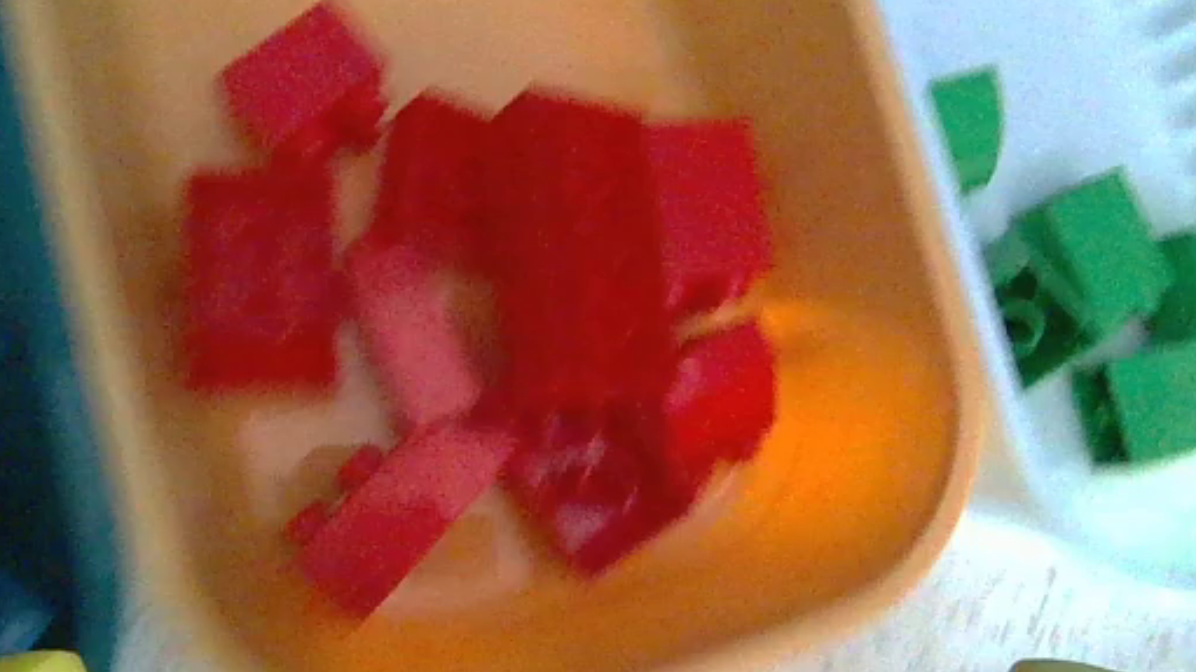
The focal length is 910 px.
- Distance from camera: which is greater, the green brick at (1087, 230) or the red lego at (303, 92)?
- The green brick.
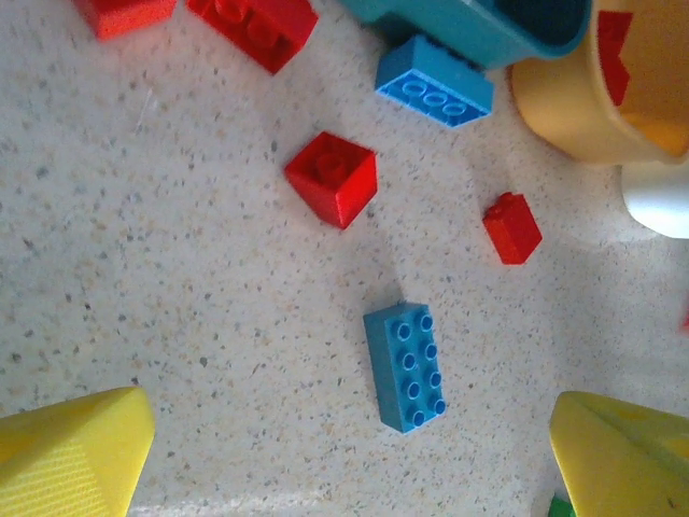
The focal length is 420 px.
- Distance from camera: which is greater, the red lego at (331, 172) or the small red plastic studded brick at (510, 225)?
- The small red plastic studded brick.
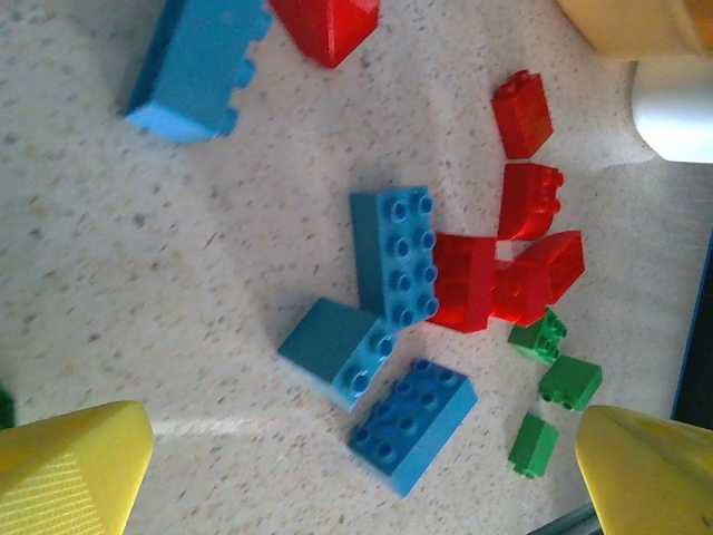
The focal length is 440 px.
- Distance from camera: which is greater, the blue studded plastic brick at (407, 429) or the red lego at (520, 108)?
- The red lego.
